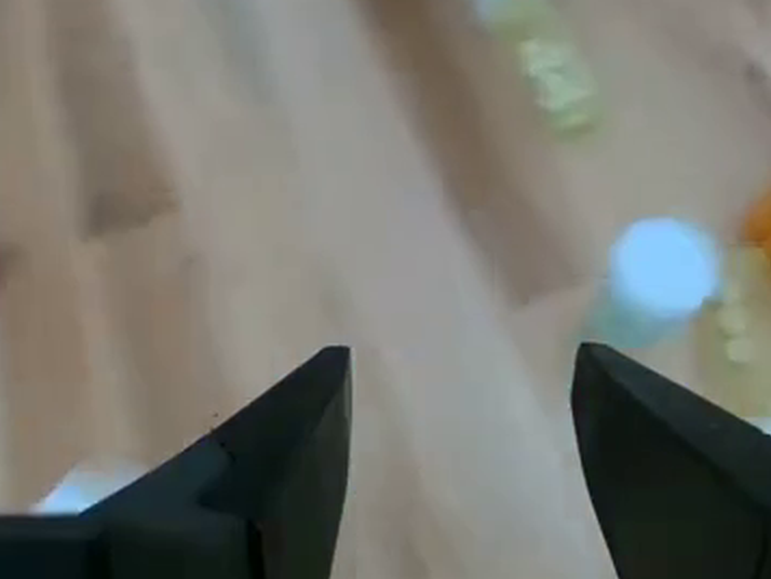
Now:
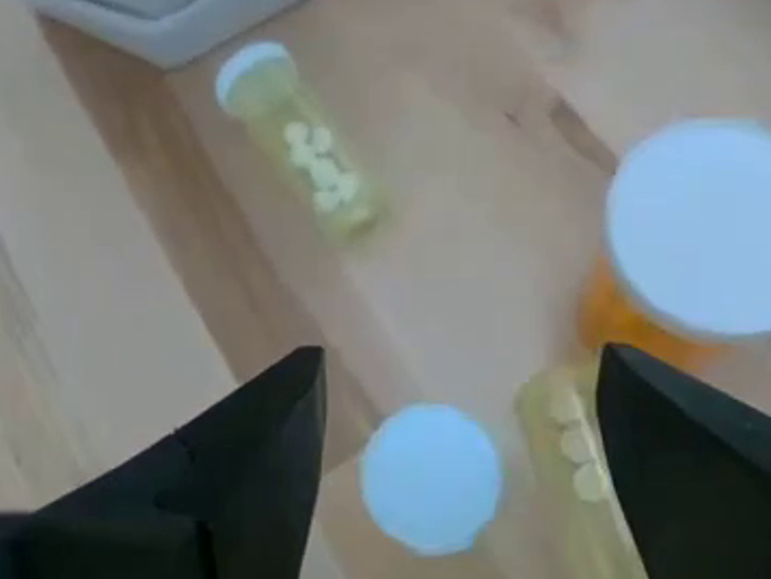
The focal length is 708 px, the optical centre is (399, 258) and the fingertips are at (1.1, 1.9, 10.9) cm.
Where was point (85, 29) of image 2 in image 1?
out of view
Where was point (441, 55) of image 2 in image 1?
[660, 11]
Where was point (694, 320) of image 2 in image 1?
out of view
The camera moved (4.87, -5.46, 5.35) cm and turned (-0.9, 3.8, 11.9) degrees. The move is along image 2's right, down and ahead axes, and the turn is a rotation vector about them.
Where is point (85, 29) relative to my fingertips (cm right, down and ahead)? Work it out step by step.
In image 1: out of view, so can't triangulate
Depth ~ 24.6 cm
Right of the camera = (x - centre x) * depth / focal length = (85 - 399) * 24.6 / 708 = -10.9 cm
Down from the camera = (y - centre y) * depth / focal length = (29 - 258) * 24.6 / 708 = -8.0 cm
Offset = (right, down, depth) - fingertips = (-10.9, -8.0, 24.6) - (1.1, 1.9, 10.9) = (-12.0, -9.9, 13.7) cm
Between the fingers? no
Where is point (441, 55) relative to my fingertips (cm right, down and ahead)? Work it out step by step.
In image 1: (660, 11)
Lens distortion: small
With the camera's turn undone = (660, 11) rotated by (0.9, -3.8, -11.9) degrees = (553, -40)
Shift in x = 553 - 441 = 112 px
Pixels from centre = 553 - 399 = 154 px
Depth = (focal length * move right - pixels from centre * move ahead) / shift = (708 * 4.87 - 154 * 5.35) / 112 = (3447.96 - 823.9) / 112 = 2624.06 / 112 = 23.4 cm
Right of the camera = (x - centre x) * depth / focal length = (441 - 399) * 23.4 / 708 = 1.4 cm
Down from the camera = (y - centre y) * depth / focal length = (55 - 258) * 23.4 / 708 = -6.7 cm
Offset = (right, down, depth) - fingertips = (1.4, -6.7, 23.4) - (1.1, 1.9, 10.9) = (0.3, -8.6, 12.5) cm
Between the fingers? no
